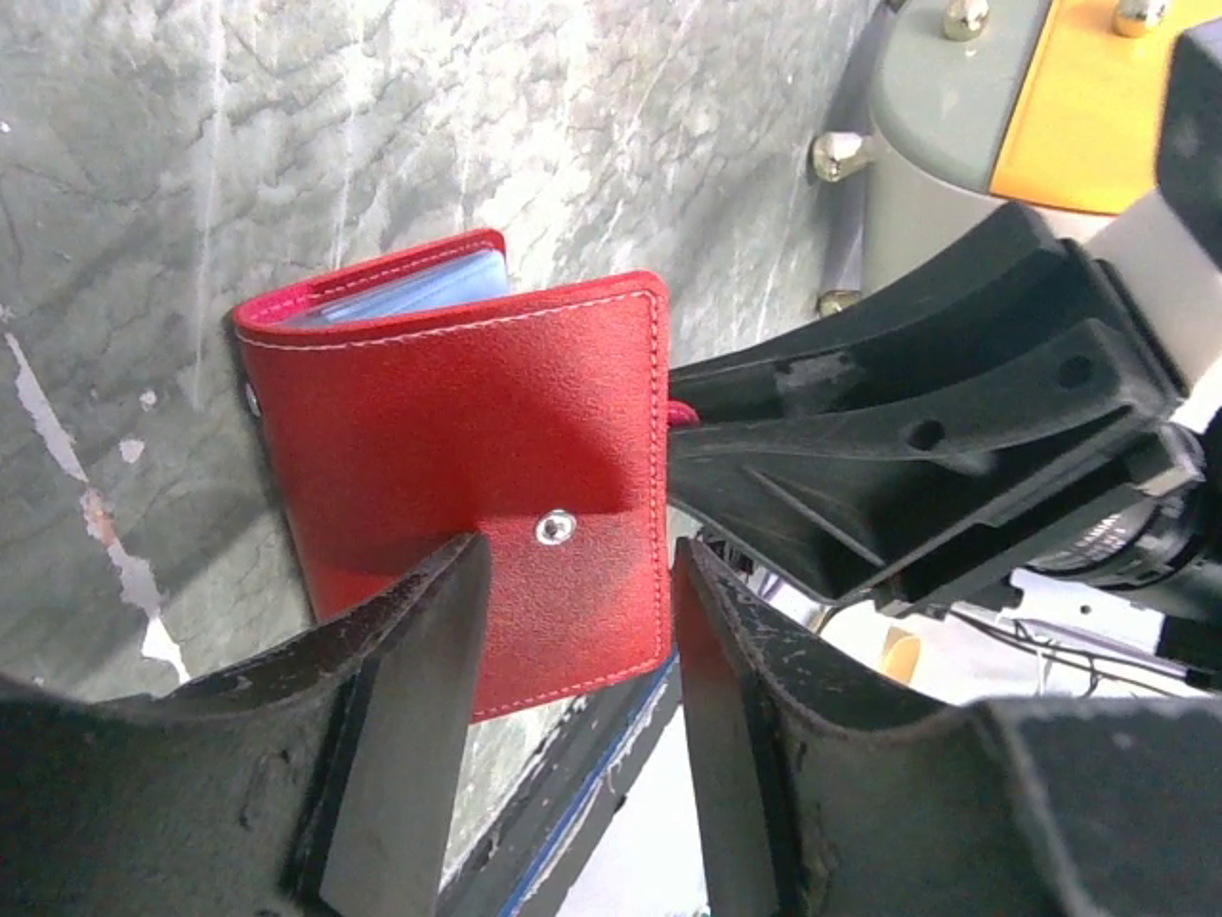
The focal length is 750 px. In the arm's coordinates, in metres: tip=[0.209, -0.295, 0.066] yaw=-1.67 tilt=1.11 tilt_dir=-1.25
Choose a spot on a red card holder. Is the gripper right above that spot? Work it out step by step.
Red card holder: at (506, 419)
Where the gripper would land: (531, 530)
Offset right in the image ≈ -0.002 m
Offset up in the image ≈ 0.026 m
Image right, in the arm's axes = (cos(yaw), sin(yaw)) = (cos(-1.67), sin(-1.67)) = (-0.099, -0.995)
Image up, in the arm's axes = (-sin(yaw), cos(yaw)) = (0.995, -0.099)
Move = offset right · image right + offset up · image up = -0.002 · (-0.099, -0.995) + 0.026 · (0.995, -0.099) = (0.026, -0.001) m
Goal = tip + move = (0.209, -0.295) + (0.026, -0.001) = (0.235, -0.296) m
Distance to move = √(0.026² + (-0.001)²) = 0.026 m
Lined up (within 0.02 m)? 0.026 ≥ 0.02, so no
